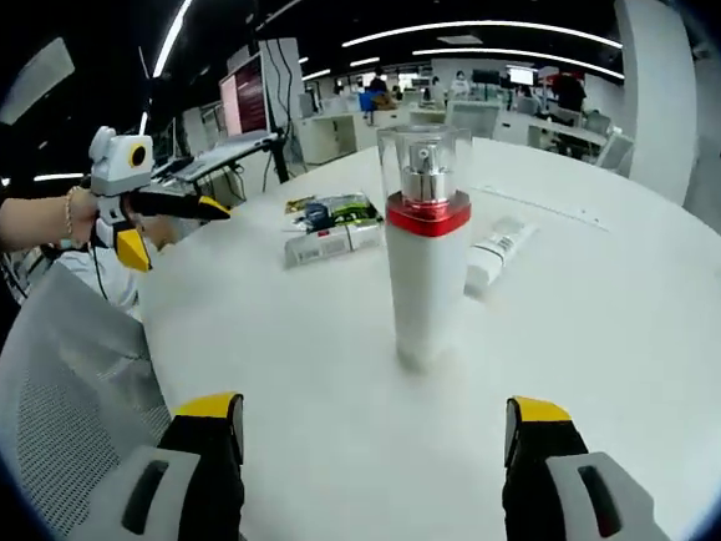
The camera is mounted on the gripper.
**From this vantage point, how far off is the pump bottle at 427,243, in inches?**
5 inches.

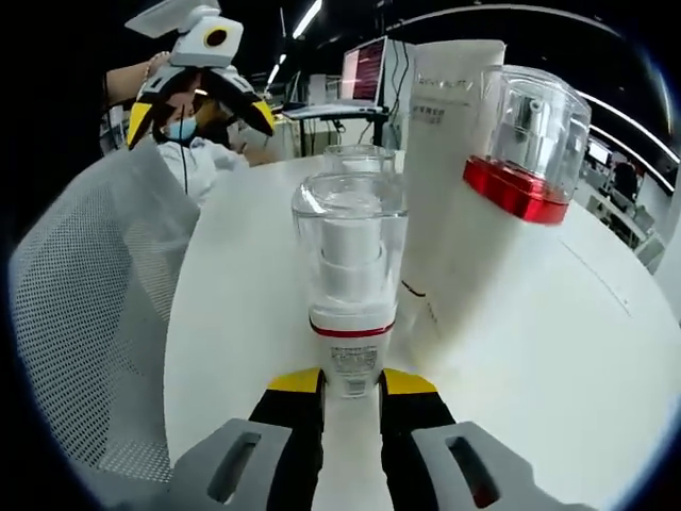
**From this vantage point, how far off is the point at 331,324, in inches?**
3 inches.

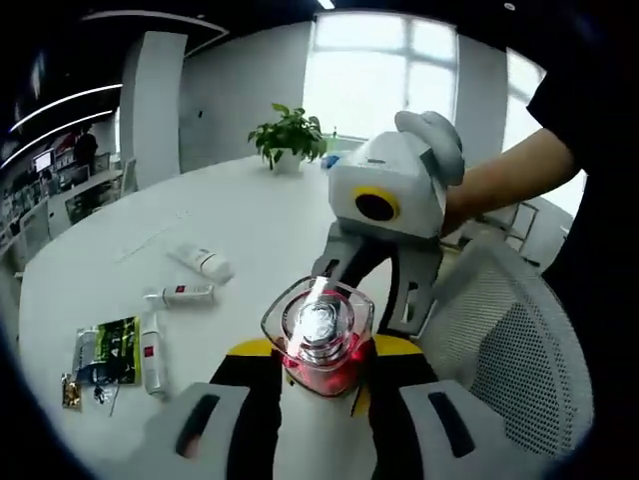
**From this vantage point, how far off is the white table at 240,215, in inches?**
22 inches.

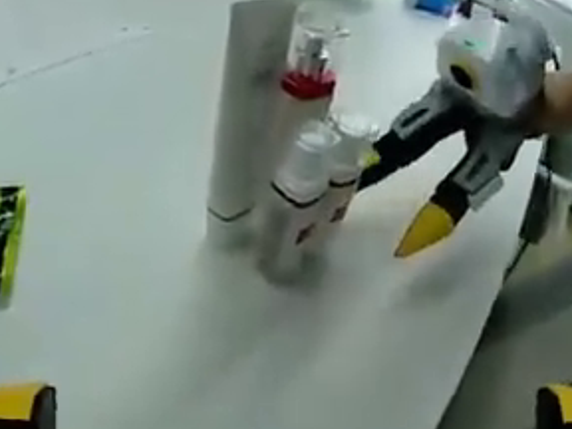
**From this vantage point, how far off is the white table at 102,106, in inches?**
17 inches.

